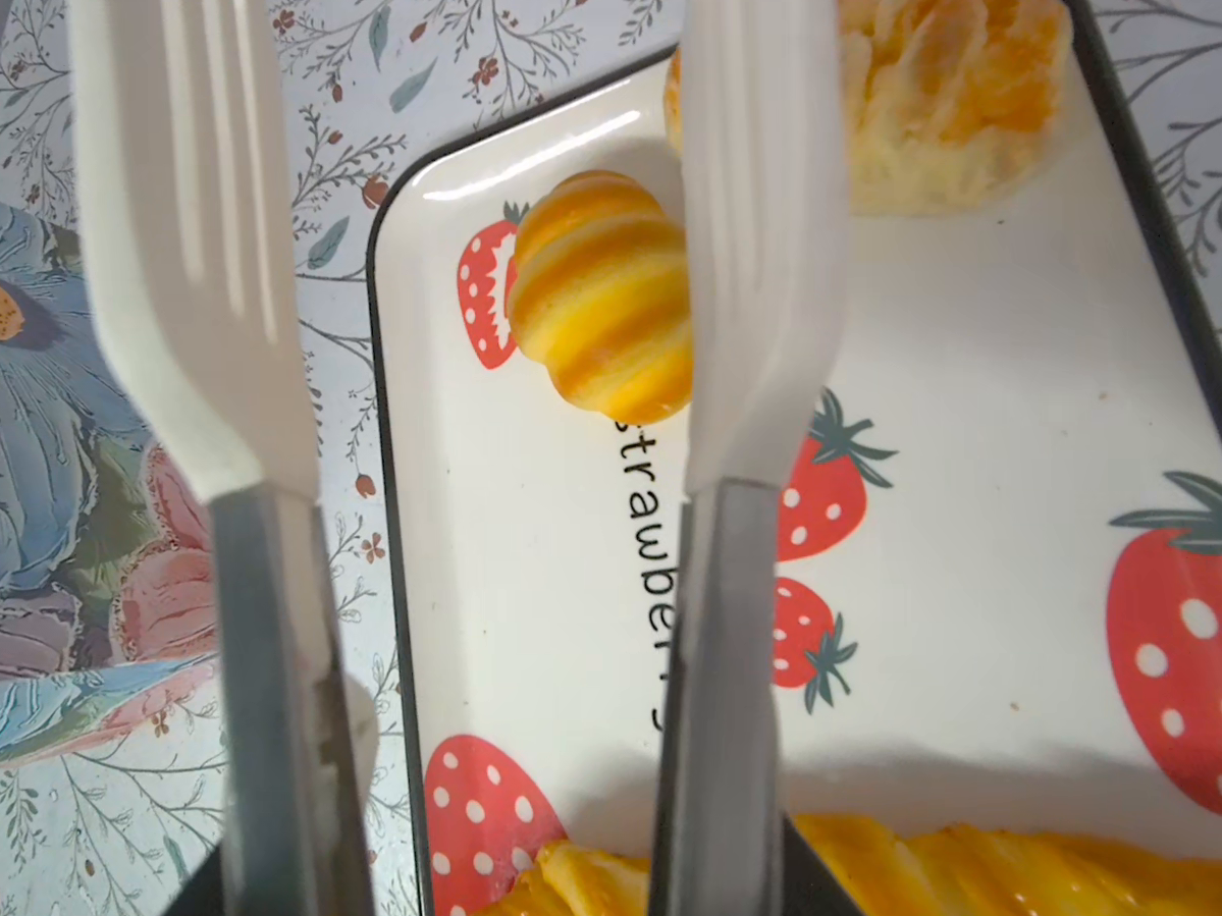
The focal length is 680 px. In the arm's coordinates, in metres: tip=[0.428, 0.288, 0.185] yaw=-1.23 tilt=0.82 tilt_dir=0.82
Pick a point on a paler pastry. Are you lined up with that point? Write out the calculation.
Paler pastry: pixel (950, 103)
Where the gripper would land if it went straight down: (507, 790)
Gap right in the picture ~ 0.083 m
Gap up in the picture ~ 0.145 m
Picture right, in the arm's axes = (cos(yaw), sin(yaw)) = (cos(-1.23), sin(-1.23)) = (0.334, -0.942)
Picture up, in the arm's axes = (-sin(yaw), cos(yaw)) = (0.942, 0.334)
Move = gap right * picture right + gap up * picture up = 0.083 * (0.334, -0.942) + 0.145 * (0.942, 0.334) = (0.164, -0.030) m
Target = tip + move = (0.428, 0.288) + (0.164, -0.030) = (0.592, 0.258) m
Length of the move = sqrt(0.164**2 + (-0.030)**2) = 0.167 m
Lined up (within 0.02 m)? 0.167 >= 0.02, so no
